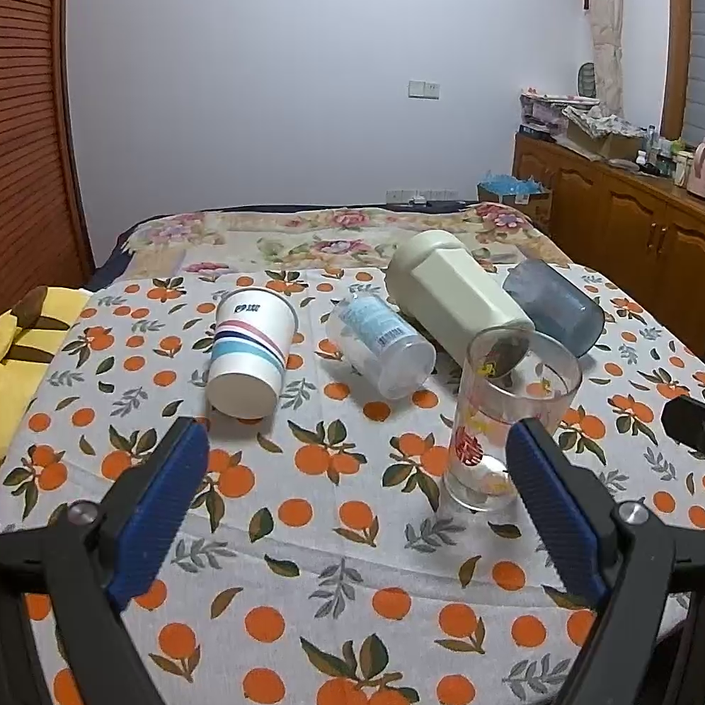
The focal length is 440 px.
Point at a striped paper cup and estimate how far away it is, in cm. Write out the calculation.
Pixel: (248, 353)
Endpoints: (211, 345), (287, 361)
Apparent span = √((287 - 211)² + (361 - 345)²) = 78 px
Physical span ≈ 5.6 cm
Depth = focal length × physical span / apparent span = 440 × 5.6 / 78 = 31.6 cm
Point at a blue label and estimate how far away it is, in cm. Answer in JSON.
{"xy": [384, 342], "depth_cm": 31.7}
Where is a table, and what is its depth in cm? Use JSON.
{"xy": [327, 579], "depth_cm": 20.3}
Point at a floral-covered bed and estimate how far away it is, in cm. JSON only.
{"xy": [306, 239], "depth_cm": 130.4}
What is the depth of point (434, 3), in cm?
183.1
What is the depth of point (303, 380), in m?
0.35
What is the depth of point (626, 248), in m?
1.54
